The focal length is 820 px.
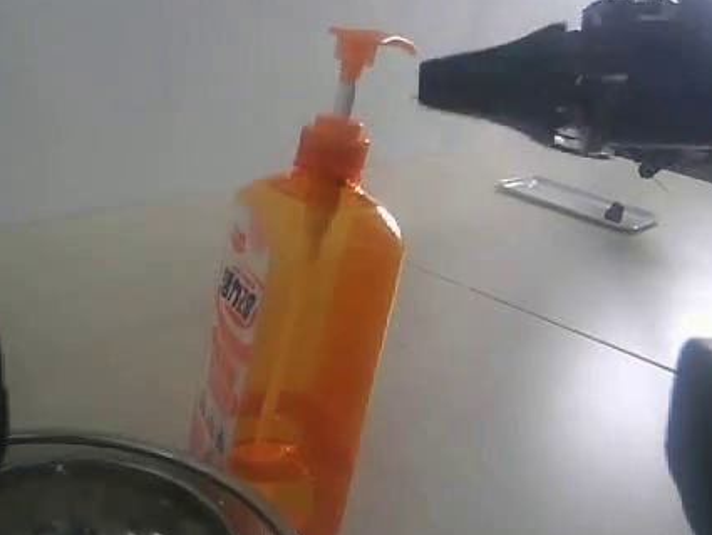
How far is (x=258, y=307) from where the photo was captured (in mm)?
366

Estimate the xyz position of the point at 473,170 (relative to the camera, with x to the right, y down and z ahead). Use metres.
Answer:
(0.206, -0.170, 1.435)

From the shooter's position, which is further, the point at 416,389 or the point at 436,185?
the point at 436,185

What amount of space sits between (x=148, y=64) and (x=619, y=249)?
26.31 inches

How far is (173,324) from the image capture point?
0.69m

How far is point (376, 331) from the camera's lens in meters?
0.38

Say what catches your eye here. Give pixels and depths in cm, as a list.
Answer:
- bottle (300, 317): 36.8 cm

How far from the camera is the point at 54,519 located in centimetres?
36.1

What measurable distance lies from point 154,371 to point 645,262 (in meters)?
0.72

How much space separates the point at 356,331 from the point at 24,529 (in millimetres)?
159

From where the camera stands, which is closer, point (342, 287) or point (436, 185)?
point (342, 287)

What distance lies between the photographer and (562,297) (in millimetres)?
914

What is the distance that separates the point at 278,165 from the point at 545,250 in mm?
375

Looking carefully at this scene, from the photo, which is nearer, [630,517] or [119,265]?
[630,517]

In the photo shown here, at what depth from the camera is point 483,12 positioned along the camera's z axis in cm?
144.4

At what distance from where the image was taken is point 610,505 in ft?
1.85

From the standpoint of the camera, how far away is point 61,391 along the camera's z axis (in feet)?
1.87

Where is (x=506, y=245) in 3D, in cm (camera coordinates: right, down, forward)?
(19.3, -2.8, 105.4)
